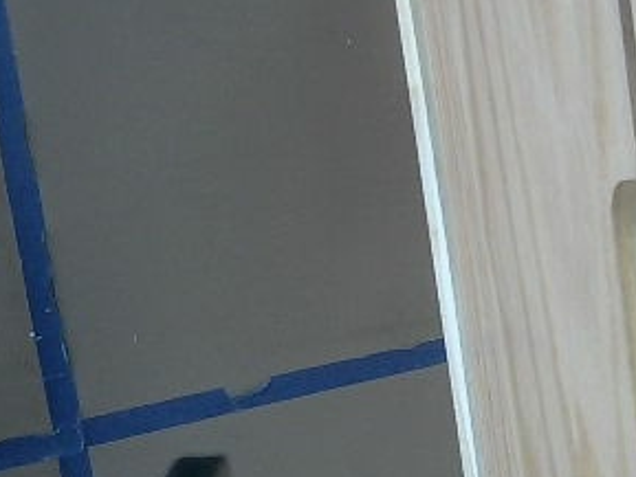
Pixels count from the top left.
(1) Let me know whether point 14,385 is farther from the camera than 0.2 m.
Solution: yes
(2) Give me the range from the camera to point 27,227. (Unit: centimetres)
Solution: Its depth is about 35.1 cm.
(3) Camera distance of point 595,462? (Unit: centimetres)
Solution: That's 28.2 cm.
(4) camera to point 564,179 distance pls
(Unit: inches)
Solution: The depth is 10.7 in.
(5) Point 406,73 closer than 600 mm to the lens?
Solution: yes
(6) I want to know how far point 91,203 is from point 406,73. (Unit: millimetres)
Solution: It comes to 118 mm.
